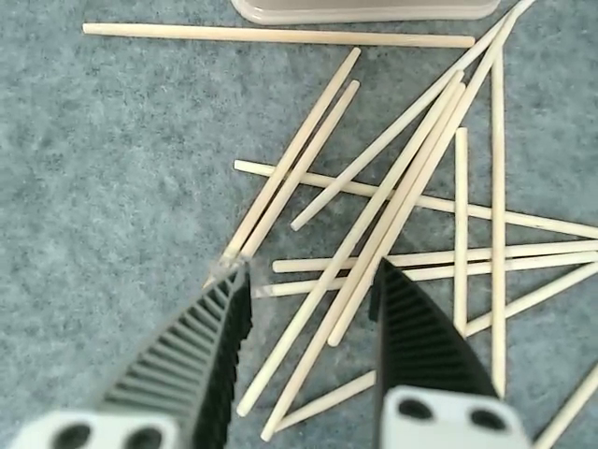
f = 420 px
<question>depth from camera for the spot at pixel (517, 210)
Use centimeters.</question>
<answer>20.8 cm.</answer>
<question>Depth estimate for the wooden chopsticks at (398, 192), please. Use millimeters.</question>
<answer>203 mm.</answer>
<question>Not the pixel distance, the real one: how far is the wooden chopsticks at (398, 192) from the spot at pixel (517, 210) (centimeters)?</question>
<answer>6.0 cm.</answer>
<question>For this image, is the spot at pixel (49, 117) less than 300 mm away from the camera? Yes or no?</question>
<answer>Yes.</answer>
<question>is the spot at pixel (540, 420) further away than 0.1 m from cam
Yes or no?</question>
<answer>Yes.</answer>
